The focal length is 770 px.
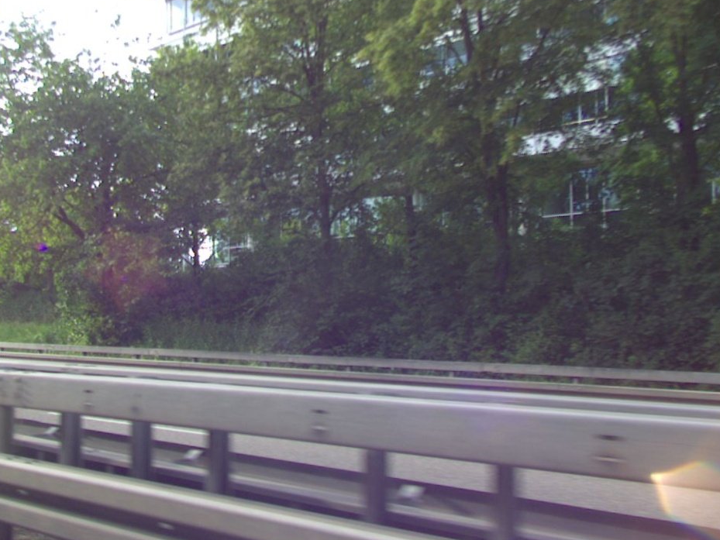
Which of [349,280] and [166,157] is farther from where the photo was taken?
[166,157]

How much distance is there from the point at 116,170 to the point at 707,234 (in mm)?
13537

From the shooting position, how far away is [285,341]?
19.6 m

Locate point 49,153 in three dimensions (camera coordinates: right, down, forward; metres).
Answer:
(-8.37, -3.13, 19.90)

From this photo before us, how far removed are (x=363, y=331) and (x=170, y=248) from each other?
18.1ft

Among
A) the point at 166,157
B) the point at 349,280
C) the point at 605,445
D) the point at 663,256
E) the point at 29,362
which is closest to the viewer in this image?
the point at 29,362

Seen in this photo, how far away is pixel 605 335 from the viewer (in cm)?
1589

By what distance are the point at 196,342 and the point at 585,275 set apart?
448 inches

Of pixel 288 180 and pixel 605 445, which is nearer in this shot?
pixel 605 445

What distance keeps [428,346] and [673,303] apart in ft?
16.3

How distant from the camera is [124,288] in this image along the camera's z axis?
24.4 meters

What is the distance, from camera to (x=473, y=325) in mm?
17816

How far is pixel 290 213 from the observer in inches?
781

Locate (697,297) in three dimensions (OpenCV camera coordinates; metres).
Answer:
(5.98, 0.53, 15.57)

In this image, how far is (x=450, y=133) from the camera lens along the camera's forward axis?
1487 cm

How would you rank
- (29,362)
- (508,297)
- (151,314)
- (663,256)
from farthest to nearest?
(151,314)
(508,297)
(663,256)
(29,362)

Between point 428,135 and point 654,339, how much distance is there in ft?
17.9

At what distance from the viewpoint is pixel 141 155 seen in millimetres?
19560

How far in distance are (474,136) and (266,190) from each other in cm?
484

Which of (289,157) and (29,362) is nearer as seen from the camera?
(29,362)

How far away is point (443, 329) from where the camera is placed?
18.0 meters

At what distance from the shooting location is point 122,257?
20.2 meters

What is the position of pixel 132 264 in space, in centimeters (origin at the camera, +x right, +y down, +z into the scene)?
(-666, -17, 2190)
